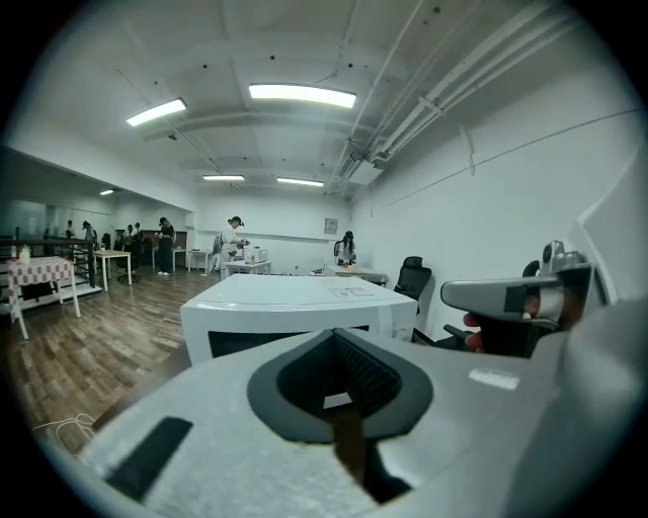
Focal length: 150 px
**For the spot at <395, 332> and the spot at <230, 139>, whose distance to the camera is larger?**
the spot at <230, 139>

**For the spot at <373, 153> and the spot at <187, 275>, whose distance to the camera is larger?**
the spot at <187, 275>

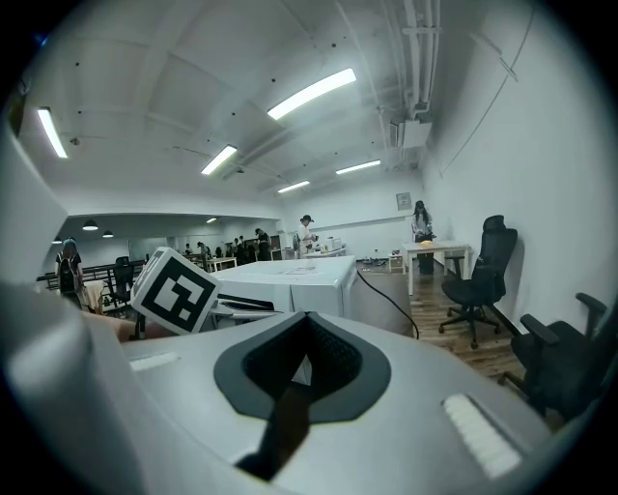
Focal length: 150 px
**For the spot at <294, 135> and the spot at <396, 193>, whose distance to the camera is larger?**
the spot at <396, 193>

**For the spot at <287, 140> and the spot at <365, 250>, whose distance to the camera is larger?**
the spot at <365, 250>

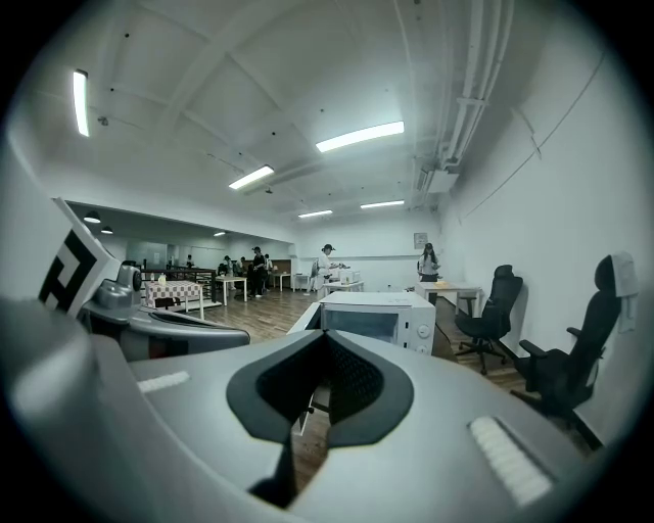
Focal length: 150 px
**For the spot at <356, 163> and the spot at <396, 241>, whose distance to the camera is larger?**
the spot at <396, 241>

**For the spot at <463, 336> and the spot at <336, 231>, whose distance to the camera is larger?**
the spot at <336, 231>

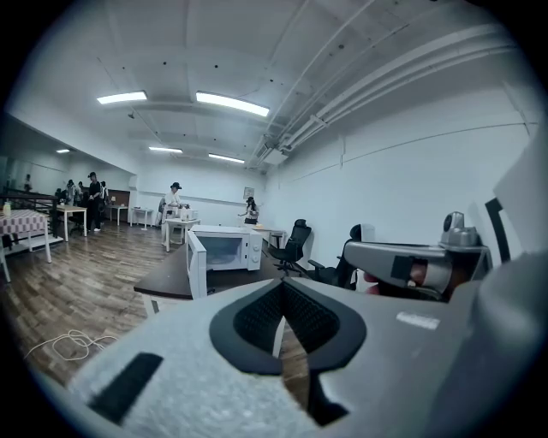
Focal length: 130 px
**For the spot at <280, 264> and the spot at <268, 181>, whose distance to the camera is larger?**
the spot at <268, 181>

**For the spot at <324, 234> and the spot at <250, 151>, whose distance to the camera is larger?**
the spot at <250, 151>

